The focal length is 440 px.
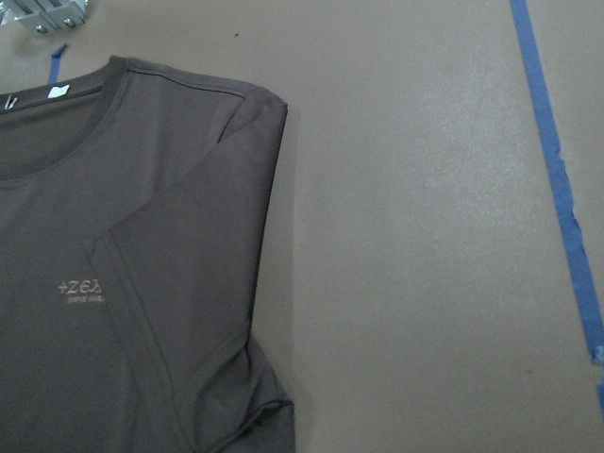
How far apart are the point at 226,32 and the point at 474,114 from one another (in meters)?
0.219

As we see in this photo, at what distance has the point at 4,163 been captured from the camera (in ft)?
1.246

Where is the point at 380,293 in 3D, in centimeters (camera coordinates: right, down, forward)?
(4.6, 4.0, 25.7)

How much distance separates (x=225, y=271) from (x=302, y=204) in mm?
68

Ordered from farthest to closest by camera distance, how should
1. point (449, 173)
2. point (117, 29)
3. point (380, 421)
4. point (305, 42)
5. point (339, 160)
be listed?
point (117, 29) → point (305, 42) → point (339, 160) → point (449, 173) → point (380, 421)

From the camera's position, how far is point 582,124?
26.4cm

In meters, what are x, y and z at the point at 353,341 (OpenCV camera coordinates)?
(0.029, 0.067, 0.250)

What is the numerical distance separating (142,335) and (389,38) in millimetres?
274

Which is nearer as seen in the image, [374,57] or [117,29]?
[374,57]

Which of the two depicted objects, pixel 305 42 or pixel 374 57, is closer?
pixel 374 57

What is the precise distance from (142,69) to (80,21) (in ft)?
0.341

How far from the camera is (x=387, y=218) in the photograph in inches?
10.76

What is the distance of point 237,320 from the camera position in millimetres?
270

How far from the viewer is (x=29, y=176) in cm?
36.6

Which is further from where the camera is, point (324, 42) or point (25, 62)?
point (25, 62)

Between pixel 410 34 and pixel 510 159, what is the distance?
12.5 cm

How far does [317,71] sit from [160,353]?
22.9 cm

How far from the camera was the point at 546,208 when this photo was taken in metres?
0.251

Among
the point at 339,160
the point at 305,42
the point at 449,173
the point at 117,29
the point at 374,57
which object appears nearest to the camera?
the point at 449,173

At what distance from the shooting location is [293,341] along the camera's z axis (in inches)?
10.19

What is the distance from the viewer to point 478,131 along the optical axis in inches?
11.02

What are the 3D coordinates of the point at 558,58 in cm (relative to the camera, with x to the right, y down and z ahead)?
(16.7, -10.9, 28.5)

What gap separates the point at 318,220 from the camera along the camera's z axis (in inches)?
11.22
